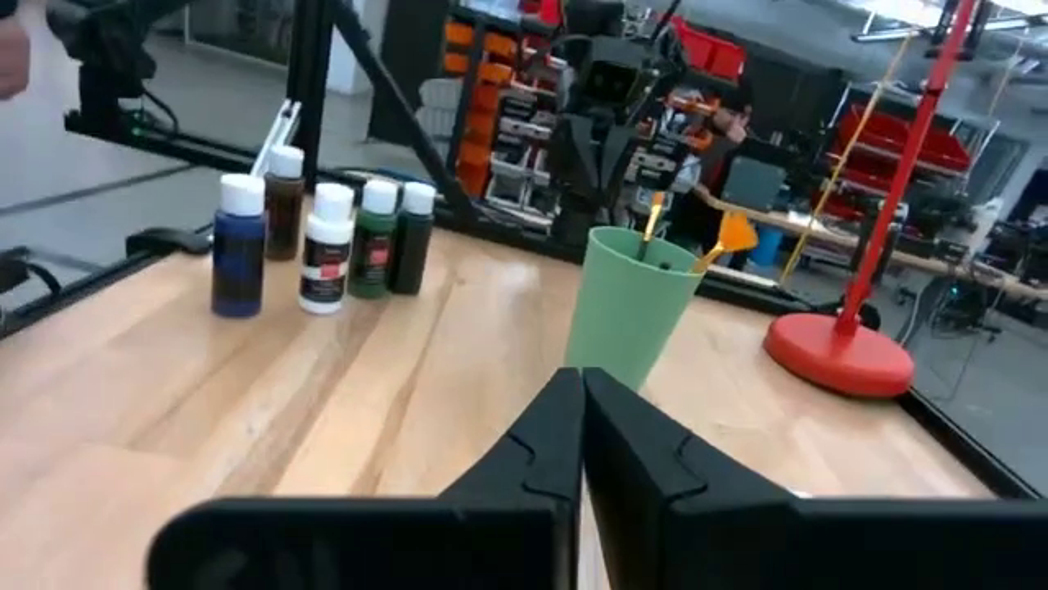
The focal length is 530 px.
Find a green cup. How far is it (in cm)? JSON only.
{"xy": [634, 295], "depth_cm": 35.8}
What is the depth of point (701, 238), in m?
2.515
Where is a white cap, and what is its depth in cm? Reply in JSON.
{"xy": [241, 204], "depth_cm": 35.5}
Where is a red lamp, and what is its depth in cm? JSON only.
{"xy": [842, 354], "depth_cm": 55.1}
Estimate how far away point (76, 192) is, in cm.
244.1
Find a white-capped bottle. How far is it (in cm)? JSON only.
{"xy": [329, 228], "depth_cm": 39.4}
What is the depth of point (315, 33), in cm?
59.3
